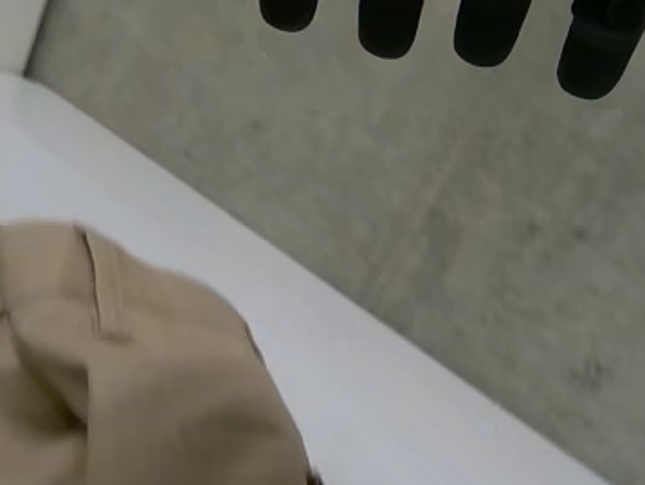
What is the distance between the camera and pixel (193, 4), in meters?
The depth is 0.812 m.
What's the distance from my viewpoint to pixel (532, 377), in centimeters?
Approximately 64.7 cm.
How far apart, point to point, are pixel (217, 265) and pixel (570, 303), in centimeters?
I'd say 31.0 cm.
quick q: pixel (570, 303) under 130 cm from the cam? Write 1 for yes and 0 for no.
1
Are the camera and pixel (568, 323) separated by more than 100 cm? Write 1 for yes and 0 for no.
0
